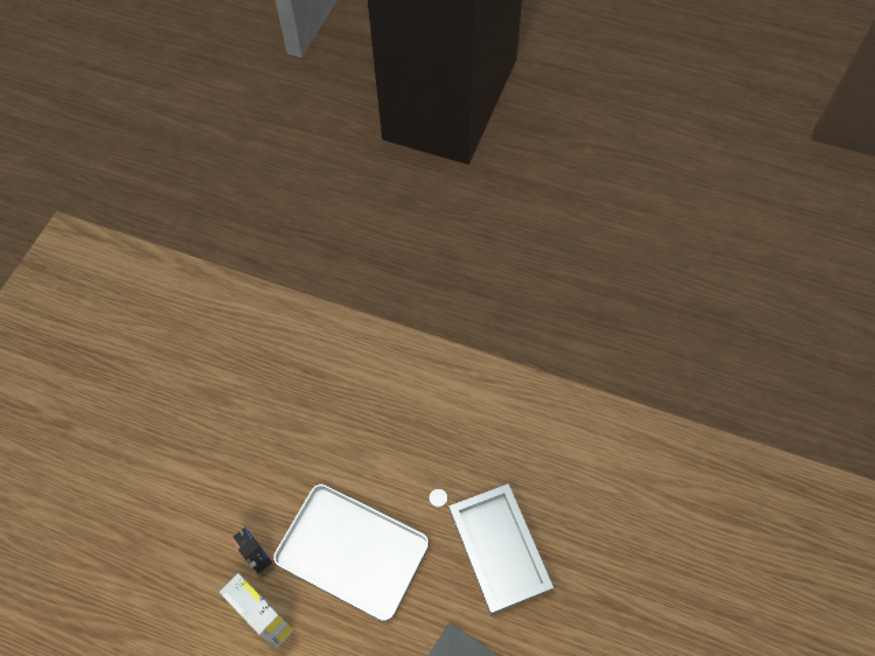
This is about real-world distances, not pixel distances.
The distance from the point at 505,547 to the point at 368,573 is 15 centimeters.
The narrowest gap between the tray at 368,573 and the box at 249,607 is 3 centimeters.
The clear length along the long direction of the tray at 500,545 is 10 centimeters.
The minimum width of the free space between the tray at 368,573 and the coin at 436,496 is 4 centimeters.
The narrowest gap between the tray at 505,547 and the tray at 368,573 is 3 centimeters.
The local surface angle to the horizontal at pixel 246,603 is 0 degrees.
